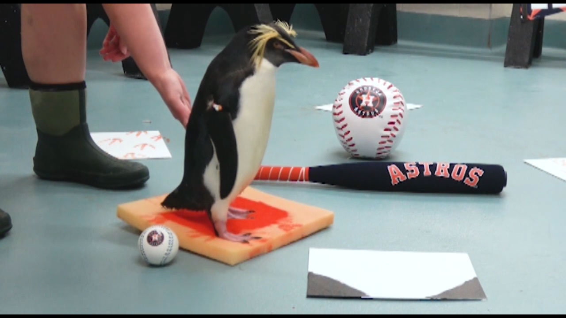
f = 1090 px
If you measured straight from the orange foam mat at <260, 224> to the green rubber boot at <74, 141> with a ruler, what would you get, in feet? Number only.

1.8

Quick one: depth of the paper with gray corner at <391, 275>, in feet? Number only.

6.8

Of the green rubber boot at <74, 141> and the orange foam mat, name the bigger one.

orange foam mat

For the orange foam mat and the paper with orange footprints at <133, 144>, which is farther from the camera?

paper with orange footprints

